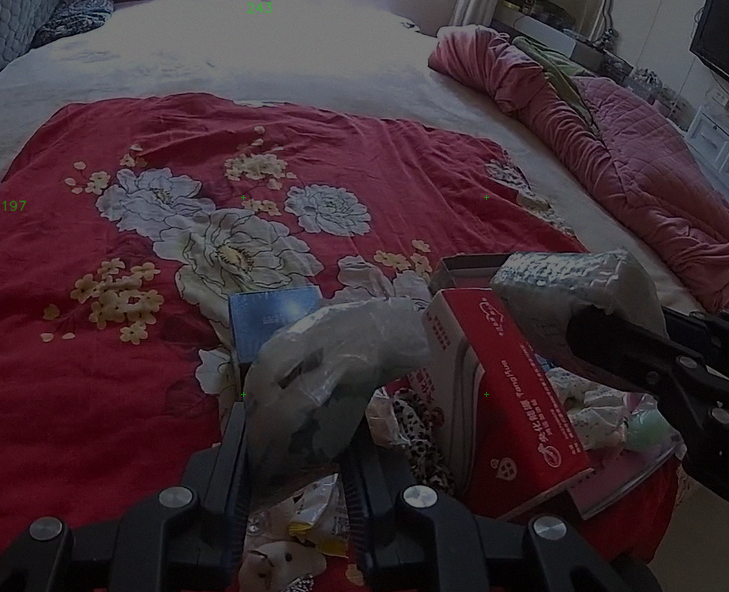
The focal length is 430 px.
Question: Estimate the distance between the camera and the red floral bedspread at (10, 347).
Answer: 273 millimetres.

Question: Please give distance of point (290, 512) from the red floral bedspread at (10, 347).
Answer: 273 millimetres.

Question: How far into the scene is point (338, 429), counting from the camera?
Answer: 93 millimetres.

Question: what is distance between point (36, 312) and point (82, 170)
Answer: 238 millimetres.

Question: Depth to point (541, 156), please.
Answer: 929 millimetres.

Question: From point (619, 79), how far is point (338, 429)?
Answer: 3105 millimetres.

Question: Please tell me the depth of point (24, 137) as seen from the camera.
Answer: 479 millimetres.

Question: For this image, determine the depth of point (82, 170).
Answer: 450 millimetres.

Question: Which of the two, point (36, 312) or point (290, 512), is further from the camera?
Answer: Point (36, 312).

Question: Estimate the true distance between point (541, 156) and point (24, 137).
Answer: 1047 millimetres.

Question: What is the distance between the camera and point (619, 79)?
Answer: 2225 millimetres.

